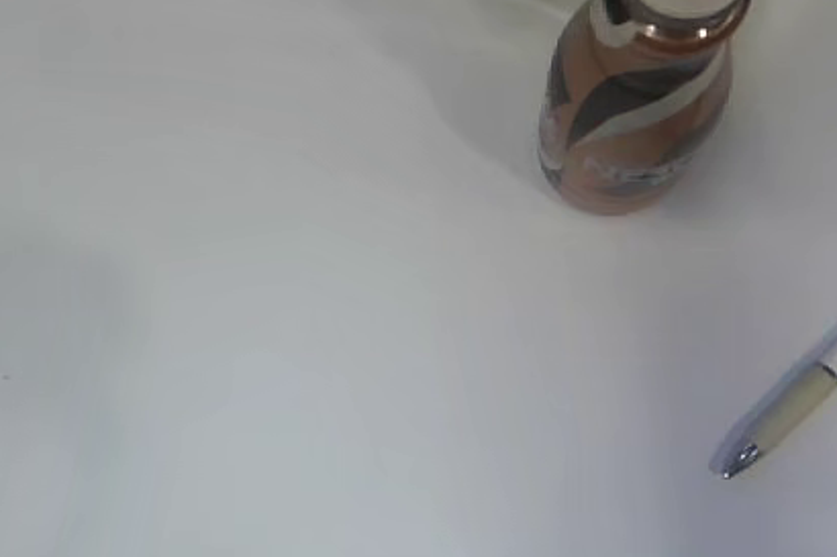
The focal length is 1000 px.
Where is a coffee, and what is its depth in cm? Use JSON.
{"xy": [646, 66], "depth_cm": 26.8}
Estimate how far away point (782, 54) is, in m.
0.392
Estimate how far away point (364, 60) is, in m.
0.398
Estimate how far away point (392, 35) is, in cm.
39.9
